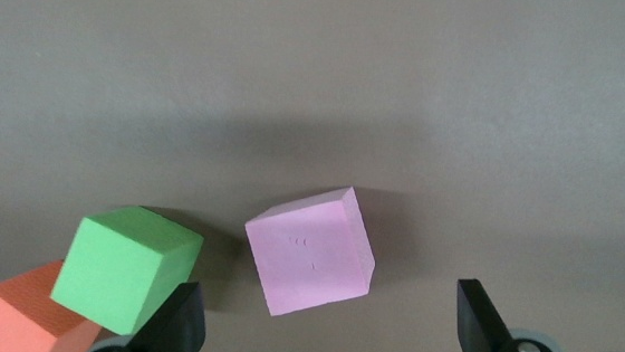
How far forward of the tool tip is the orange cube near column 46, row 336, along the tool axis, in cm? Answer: 10.8 cm.
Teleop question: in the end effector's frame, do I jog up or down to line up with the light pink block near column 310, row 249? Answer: Down.
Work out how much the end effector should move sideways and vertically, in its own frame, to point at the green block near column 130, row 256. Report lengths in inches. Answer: Left: 5.3 in; down: 1.3 in.
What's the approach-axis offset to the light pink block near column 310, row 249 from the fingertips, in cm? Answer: 9.4 cm.
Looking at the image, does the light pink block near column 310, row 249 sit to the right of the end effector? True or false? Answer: False.
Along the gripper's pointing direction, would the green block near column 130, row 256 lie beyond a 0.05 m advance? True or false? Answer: True.
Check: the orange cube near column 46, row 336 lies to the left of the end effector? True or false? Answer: True.
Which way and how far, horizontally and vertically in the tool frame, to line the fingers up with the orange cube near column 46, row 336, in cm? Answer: Left: 19.3 cm; down: 8.9 cm.
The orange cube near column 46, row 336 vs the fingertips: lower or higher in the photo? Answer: Lower.
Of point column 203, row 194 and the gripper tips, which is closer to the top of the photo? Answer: Point column 203, row 194.
